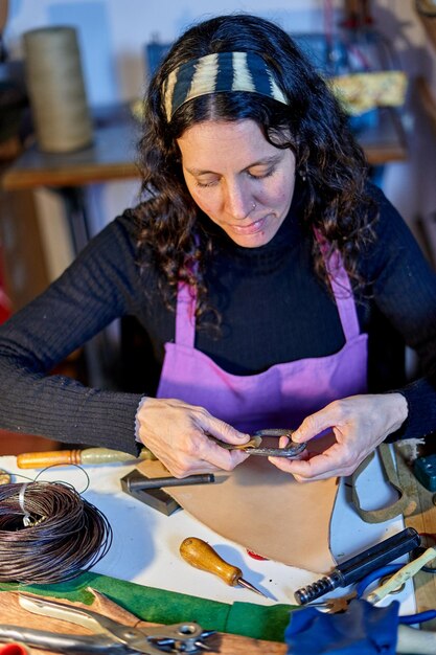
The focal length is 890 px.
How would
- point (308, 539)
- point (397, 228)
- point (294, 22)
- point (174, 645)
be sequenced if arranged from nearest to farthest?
point (174, 645)
point (308, 539)
point (397, 228)
point (294, 22)

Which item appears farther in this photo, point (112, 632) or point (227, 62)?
point (227, 62)

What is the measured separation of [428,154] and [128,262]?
1.68 meters

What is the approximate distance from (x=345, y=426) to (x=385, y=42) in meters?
1.91

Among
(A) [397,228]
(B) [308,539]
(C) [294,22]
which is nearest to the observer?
(B) [308,539]

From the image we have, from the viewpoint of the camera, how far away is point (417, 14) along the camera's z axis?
2.78m

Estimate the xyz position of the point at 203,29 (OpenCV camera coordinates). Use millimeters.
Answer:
(-24, -488, 1465)

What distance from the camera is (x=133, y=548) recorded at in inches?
52.6

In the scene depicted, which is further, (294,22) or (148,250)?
(294,22)

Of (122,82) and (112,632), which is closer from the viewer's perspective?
(112,632)

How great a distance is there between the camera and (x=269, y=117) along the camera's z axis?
1.41 metres

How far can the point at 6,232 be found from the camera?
320 centimetres

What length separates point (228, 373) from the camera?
1737 millimetres

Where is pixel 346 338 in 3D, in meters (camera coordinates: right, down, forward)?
(0.25, 0.02, 1.74)

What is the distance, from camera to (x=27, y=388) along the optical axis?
1583 millimetres

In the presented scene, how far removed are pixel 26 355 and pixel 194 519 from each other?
503 mm

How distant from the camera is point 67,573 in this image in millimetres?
1269

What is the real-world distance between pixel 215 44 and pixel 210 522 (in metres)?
0.75

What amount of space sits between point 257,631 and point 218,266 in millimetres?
768

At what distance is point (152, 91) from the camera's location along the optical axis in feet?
5.03

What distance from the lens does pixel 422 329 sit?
169 cm

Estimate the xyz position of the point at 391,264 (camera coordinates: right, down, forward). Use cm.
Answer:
(33, -12, 170)

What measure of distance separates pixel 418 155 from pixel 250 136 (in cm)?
188
